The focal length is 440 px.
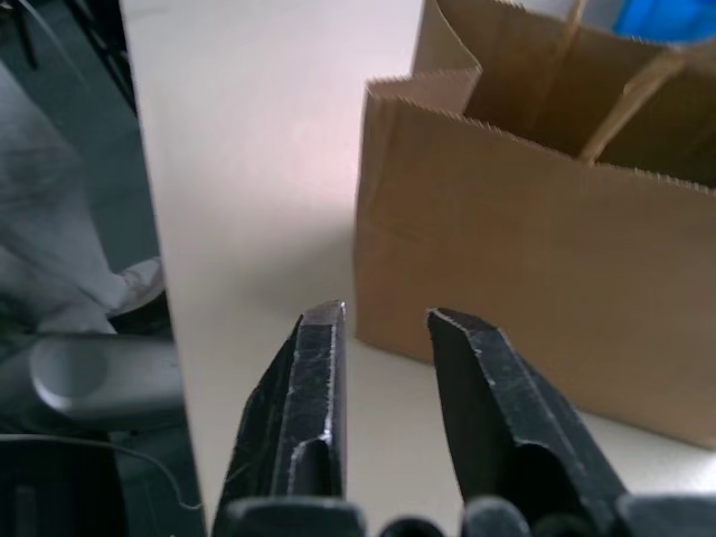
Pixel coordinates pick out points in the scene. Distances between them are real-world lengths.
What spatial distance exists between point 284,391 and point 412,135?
0.097m

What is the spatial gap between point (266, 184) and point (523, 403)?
284 millimetres

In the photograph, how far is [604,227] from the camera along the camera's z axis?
13.9 centimetres

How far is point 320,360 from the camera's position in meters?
0.069

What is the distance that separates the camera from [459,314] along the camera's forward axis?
9.0 centimetres

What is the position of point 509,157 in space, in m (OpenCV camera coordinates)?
(0.047, -0.033, 0.132)

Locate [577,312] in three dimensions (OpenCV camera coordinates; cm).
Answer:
(8.5, 1.7, 16.6)

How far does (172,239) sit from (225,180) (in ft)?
0.201

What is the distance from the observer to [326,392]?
0.211 feet

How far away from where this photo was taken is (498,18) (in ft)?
0.603

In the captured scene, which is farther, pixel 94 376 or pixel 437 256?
pixel 94 376

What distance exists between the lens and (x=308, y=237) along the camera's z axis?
11.48 inches

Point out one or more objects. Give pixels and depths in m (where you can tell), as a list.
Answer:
- pale beige table (258, 168): 0.330 m
- thin twine loop handle (627, 101)
- wide brown kraft paper bag (537, 281): 0.160 m

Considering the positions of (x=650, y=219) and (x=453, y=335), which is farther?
(x=650, y=219)

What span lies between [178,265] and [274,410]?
0.241 m

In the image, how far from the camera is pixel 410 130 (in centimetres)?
13.5

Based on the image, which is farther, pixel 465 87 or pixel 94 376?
pixel 94 376

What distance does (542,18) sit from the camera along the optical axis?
17.8 centimetres
